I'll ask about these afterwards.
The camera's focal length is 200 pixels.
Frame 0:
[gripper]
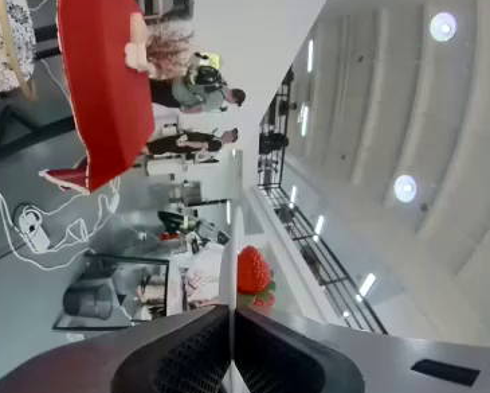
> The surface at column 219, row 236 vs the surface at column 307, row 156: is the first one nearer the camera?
Yes.
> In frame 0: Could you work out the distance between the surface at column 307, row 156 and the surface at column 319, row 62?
About 3.87m.
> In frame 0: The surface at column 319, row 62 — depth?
About 7.01m.
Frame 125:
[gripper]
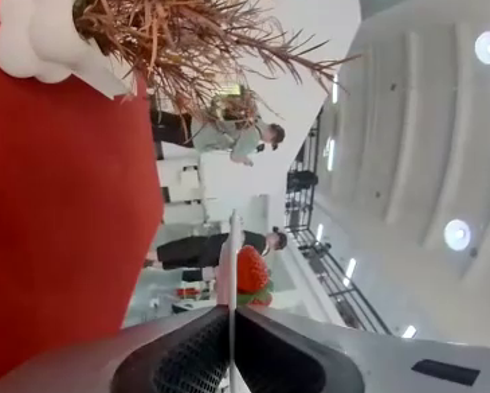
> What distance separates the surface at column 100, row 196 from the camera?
About 0.26m.
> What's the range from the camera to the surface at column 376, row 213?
About 6.03m.
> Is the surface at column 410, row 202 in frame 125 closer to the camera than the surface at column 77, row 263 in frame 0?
No.
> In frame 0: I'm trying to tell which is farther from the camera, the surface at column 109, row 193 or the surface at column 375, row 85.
The surface at column 375, row 85.
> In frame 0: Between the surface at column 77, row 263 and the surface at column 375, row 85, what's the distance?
About 7.31m.
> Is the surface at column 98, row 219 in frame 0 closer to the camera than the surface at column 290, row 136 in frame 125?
Yes.
